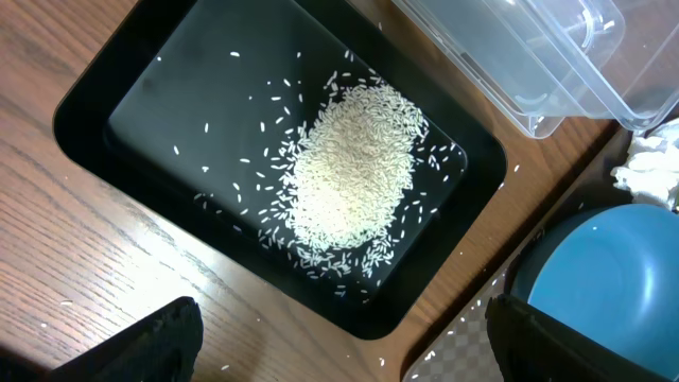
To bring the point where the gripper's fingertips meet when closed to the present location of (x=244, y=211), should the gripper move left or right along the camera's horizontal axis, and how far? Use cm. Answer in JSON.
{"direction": "left", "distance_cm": 7.5}

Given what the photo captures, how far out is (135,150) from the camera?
247mm

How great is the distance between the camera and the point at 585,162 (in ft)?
1.088

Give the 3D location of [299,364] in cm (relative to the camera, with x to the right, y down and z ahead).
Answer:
(-3.7, 15.1, 30.1)

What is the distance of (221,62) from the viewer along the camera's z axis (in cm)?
25.1

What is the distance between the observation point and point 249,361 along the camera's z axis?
291mm

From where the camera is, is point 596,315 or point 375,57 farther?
point 596,315

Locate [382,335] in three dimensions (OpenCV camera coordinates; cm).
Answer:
(3.1, 11.2, 26.8)

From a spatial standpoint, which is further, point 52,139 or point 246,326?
point 246,326

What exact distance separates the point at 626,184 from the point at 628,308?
140 millimetres

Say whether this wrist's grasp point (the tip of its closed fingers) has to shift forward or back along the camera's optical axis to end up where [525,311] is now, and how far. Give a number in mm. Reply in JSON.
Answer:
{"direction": "back", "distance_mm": 19}

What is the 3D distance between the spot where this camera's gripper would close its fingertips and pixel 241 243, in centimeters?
18.8

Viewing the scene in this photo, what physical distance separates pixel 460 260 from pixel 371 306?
0.307 ft

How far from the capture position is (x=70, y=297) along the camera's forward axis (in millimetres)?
254

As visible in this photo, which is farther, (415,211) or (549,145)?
(549,145)

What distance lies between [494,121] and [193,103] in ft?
0.823

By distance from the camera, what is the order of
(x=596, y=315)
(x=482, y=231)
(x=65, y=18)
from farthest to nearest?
(x=596, y=315), (x=482, y=231), (x=65, y=18)

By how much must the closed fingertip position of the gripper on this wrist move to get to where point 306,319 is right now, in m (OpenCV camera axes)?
(-0.030, 0.076, 0.201)

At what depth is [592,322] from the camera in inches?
13.83

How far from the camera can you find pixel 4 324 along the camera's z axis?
0.812ft

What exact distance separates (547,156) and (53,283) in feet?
1.392

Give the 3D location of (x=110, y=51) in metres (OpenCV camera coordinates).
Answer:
(-0.139, -0.084, 0.204)

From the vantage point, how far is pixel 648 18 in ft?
0.909

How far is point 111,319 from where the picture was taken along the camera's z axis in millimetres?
262

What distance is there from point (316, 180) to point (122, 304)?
6.95 inches

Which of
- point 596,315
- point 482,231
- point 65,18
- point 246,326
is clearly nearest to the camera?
point 65,18

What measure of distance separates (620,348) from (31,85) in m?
0.563
